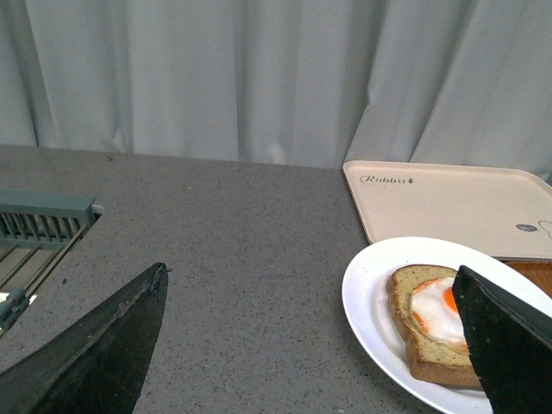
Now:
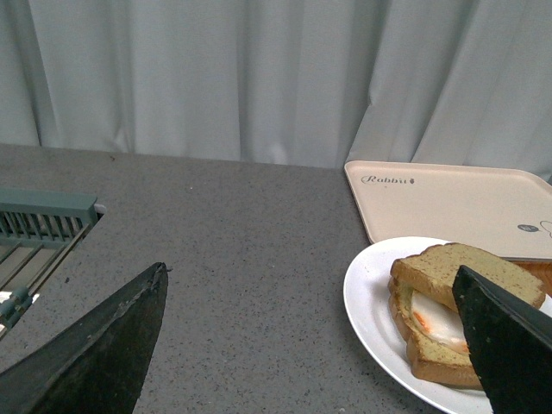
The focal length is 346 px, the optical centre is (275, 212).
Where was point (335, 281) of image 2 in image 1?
[334, 282]
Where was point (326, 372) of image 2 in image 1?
[325, 373]
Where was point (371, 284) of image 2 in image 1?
[369, 284]
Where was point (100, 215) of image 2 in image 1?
[98, 215]
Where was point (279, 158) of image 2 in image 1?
[277, 158]
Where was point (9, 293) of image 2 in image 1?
[6, 295]
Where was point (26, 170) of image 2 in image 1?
[23, 170]
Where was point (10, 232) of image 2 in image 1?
[7, 233]
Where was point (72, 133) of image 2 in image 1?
[69, 133]
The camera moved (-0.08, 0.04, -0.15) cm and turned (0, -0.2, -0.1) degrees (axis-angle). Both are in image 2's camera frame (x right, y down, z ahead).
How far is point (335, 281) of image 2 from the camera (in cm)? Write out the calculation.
Same point in image 1: (334, 282)
Lens distortion: small
Corrected for the turn = (334, 282) rotated by (0, 0.2, 0.1) degrees = (335, 282)
Parallax in y = 282 - 281 = 1 px, too small to triangulate
Depth ~ 41.7 cm
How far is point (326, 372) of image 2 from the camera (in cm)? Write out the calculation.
Same point in image 1: (325, 373)
Lens distortion: small
Corrected for the turn = (325, 373) rotated by (0, 0.2, 0.1) degrees = (326, 373)
Parallax in y = 373 - 372 = 1 px, too small to triangulate
Depth ~ 31.6 cm
